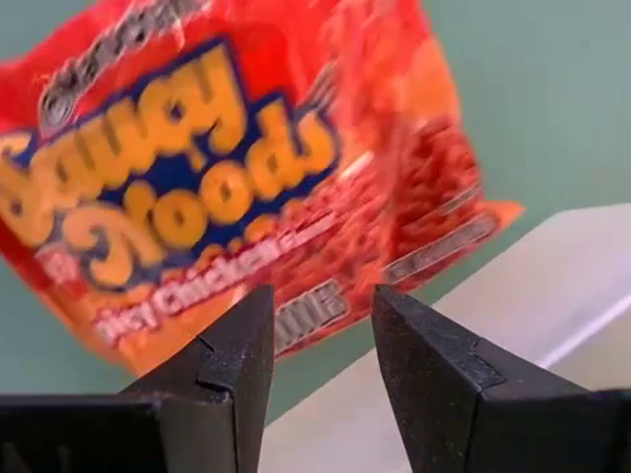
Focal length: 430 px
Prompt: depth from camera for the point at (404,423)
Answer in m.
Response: 0.087 m

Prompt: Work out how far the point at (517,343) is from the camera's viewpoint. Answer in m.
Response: 0.147 m

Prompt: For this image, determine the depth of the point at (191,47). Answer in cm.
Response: 10.1 cm

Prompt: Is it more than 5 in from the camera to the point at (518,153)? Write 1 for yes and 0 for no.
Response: 1

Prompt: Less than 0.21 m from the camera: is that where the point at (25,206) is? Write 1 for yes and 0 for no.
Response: 1

